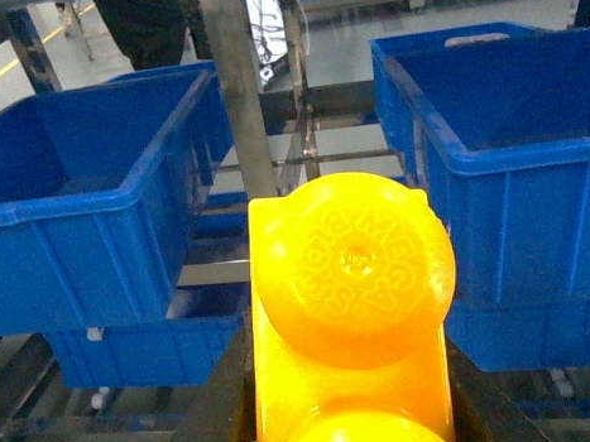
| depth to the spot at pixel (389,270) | 2.6 inches |
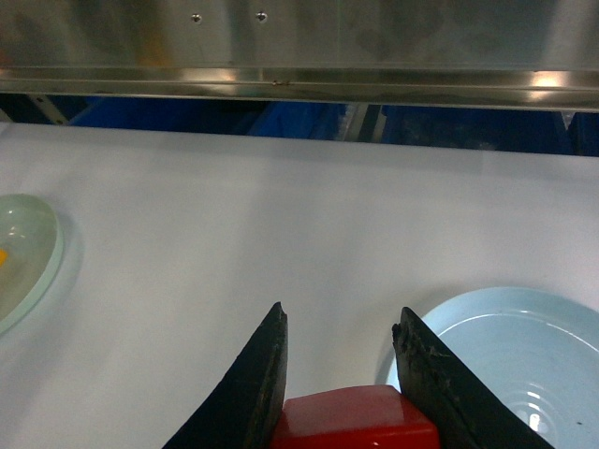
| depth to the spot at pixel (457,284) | 11.8 inches |
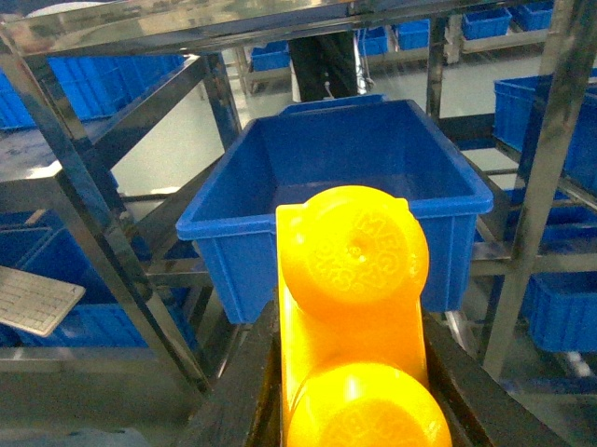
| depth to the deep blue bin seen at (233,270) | 18.4 inches |
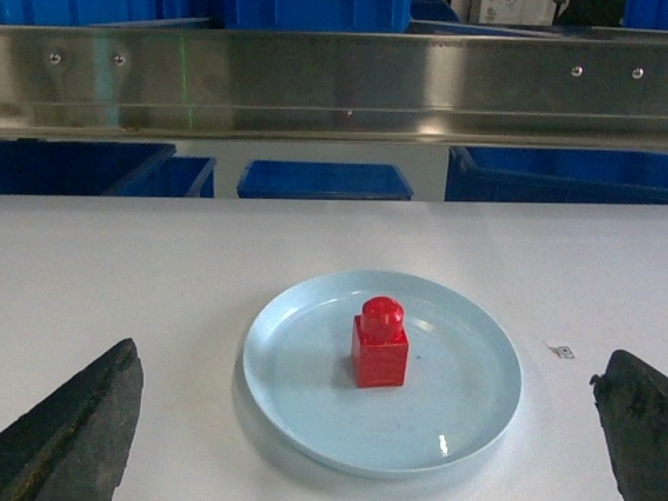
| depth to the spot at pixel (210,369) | 14.8 inches |
